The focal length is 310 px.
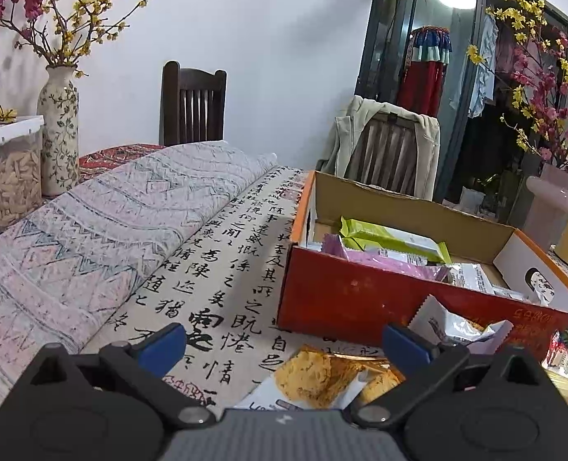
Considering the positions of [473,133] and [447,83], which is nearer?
[447,83]

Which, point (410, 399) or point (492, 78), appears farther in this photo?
point (492, 78)

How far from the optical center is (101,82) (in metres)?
0.538

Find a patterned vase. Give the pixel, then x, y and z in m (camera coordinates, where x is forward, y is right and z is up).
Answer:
(58, 132), at (0.336, -0.319, 0.145)

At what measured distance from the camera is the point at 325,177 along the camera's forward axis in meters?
0.400

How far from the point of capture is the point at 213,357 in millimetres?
189

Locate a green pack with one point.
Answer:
(389, 239)

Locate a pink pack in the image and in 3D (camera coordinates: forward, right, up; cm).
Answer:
(372, 259), at (19.7, 5.9, -1.9)

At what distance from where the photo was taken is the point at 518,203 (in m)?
2.885

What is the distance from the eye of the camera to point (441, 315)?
177 millimetres

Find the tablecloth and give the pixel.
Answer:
[224, 273]

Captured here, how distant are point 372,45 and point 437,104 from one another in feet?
2.368

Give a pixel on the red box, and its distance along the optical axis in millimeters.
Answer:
(352,297), 200 millimeters

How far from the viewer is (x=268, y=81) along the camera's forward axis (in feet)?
5.692

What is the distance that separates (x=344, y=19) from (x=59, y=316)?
6.905ft

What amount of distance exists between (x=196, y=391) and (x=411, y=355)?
12.7 centimetres

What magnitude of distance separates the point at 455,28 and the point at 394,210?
2.230 meters

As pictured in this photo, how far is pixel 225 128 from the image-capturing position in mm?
1359

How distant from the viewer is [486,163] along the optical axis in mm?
2966

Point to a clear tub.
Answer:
(5, 173)

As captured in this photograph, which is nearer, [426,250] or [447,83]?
[426,250]

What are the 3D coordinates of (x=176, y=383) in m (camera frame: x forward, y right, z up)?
(0.163, -0.066, -0.092)

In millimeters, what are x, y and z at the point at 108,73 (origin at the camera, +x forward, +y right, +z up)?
(548, -394, 362)
